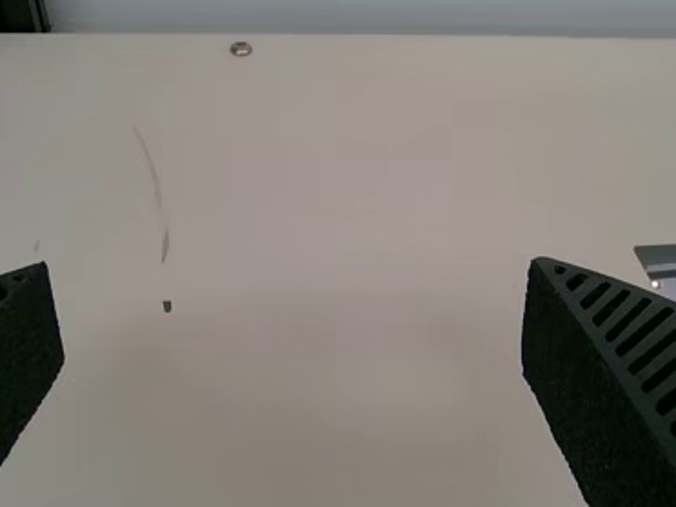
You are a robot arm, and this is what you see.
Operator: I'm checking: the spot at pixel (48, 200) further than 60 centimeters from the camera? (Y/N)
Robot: N
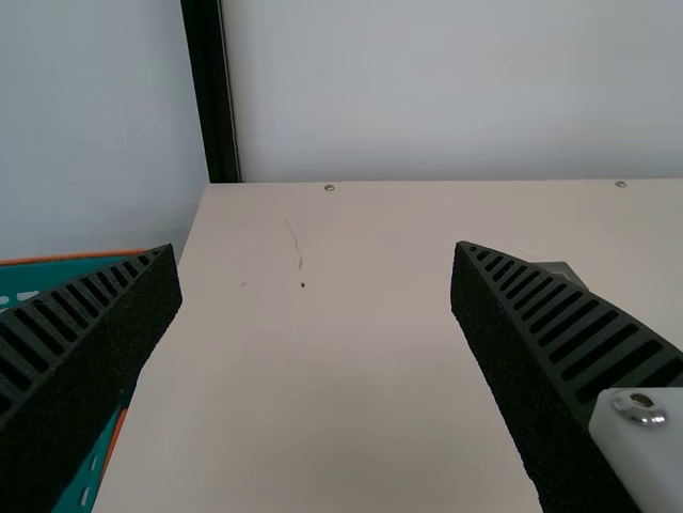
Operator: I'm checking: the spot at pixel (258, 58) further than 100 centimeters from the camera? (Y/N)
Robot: N
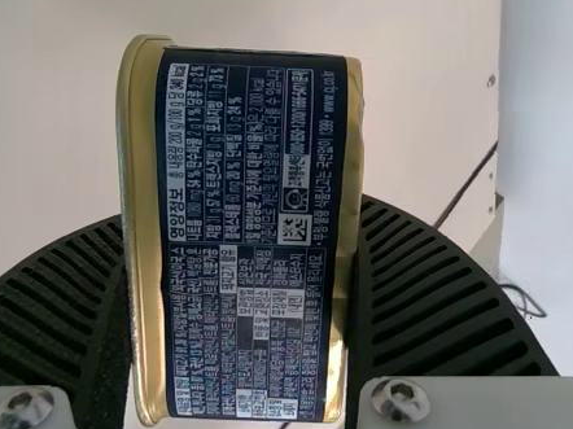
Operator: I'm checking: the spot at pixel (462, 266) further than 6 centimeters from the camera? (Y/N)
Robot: Y
